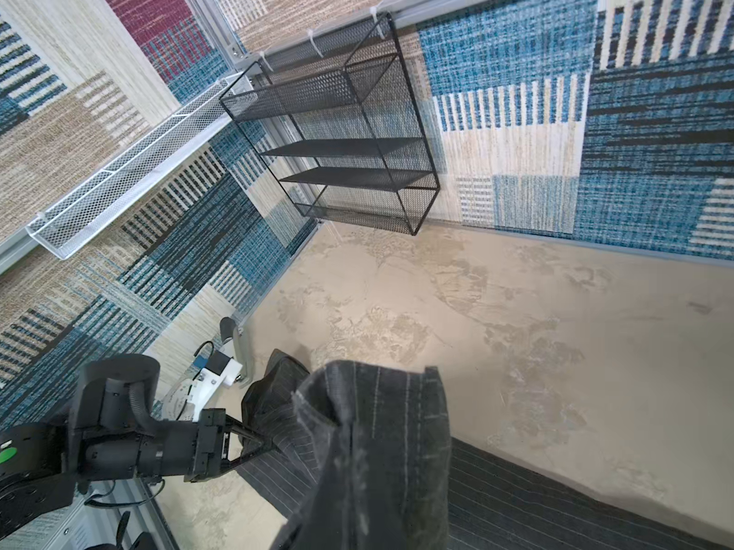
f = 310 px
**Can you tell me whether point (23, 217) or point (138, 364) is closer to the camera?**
Point (138, 364)

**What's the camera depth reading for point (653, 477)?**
34.7 cm

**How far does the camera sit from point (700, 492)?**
32.9 cm

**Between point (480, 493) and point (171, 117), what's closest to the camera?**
Point (480, 493)

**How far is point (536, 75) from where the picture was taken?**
42.5 cm

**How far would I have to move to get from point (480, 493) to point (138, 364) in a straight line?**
40.6 cm

